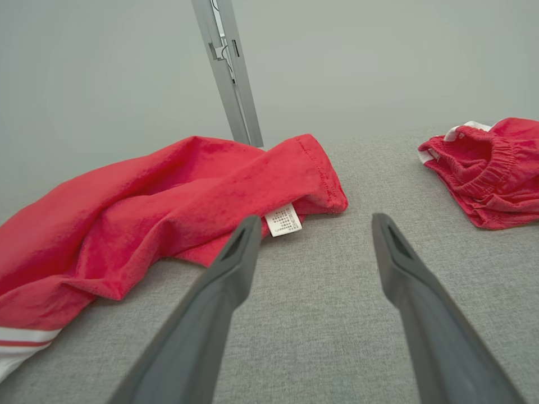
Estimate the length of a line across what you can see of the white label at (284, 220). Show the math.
Real size ≈ 2.6 cm
Opposite edges: (269, 227), (297, 215)
Size in the image = √((297 - 269)² + (227 - 215)²) = 30 px
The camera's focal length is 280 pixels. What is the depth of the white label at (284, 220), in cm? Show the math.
Distance = focal length × real size / size in the image = 280 × 2.6 / 30 = 24.3 cm
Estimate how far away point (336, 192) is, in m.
0.26
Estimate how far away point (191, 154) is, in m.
0.32
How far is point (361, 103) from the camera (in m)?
0.69
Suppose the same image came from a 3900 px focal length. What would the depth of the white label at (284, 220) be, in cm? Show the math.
Distance = focal length × real size / size in the image = 3900 × 2.6 / 30 = 338.0 cm
